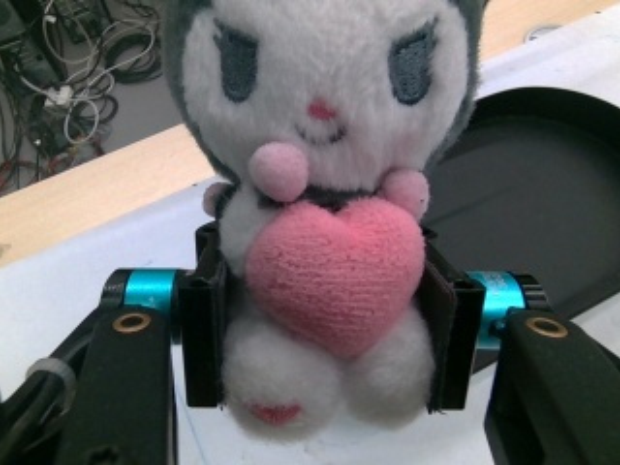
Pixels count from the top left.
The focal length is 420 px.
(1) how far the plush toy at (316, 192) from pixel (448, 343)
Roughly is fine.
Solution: 0.04 meters
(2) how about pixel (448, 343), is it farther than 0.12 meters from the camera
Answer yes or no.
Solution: No
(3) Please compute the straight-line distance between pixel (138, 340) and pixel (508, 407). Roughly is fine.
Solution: 0.06 meters
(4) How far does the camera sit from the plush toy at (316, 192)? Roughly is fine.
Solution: 0.06 meters
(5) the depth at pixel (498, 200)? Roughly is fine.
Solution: 0.31 meters
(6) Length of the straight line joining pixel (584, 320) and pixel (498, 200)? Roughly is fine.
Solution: 0.09 meters
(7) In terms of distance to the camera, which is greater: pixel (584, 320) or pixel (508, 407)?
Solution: Pixel (584, 320)
